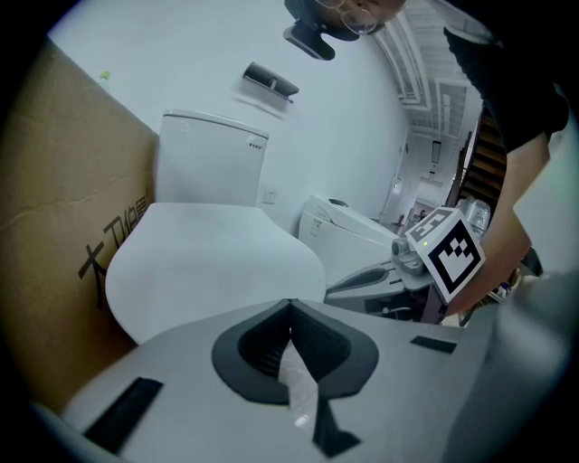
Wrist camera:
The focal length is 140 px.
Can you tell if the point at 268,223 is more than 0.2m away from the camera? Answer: Yes.
